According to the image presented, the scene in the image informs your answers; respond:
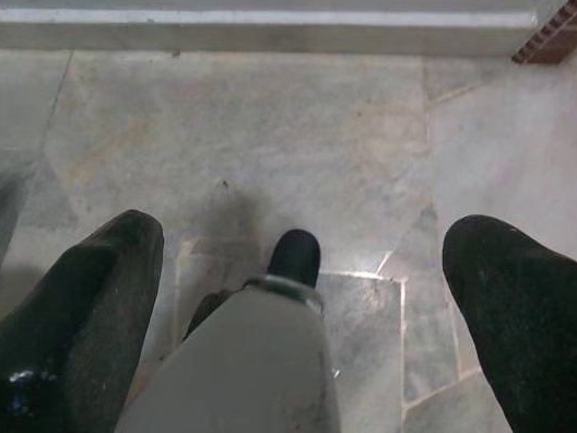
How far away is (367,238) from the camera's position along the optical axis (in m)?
0.644

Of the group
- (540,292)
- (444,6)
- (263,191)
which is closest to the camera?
(540,292)

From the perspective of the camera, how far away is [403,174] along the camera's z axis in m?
0.651

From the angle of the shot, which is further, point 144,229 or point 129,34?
point 129,34

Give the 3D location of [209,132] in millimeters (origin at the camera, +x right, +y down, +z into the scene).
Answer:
(-121, -128, 671)

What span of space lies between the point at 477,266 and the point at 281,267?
52.0cm

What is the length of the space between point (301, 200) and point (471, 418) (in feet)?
1.216

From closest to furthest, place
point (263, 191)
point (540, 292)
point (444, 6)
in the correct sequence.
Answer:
point (540, 292)
point (444, 6)
point (263, 191)

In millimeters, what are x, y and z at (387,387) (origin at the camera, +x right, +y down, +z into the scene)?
(134, 233, 621)

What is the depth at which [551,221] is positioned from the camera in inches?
25.09

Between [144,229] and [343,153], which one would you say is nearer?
[144,229]

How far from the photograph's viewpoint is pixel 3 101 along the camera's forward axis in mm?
704

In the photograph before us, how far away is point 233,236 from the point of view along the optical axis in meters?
0.654

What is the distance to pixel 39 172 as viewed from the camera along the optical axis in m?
0.686

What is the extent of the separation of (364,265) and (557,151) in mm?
316

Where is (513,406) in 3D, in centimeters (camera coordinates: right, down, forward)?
(3.8, 3.2, 7.8)

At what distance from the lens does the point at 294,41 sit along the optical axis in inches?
25.03

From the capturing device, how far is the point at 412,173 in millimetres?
651

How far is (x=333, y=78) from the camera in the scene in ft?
2.188

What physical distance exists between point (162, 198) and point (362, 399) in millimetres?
405

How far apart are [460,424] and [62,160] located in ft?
2.271

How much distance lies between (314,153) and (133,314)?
59.6cm

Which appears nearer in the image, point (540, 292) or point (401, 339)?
point (540, 292)
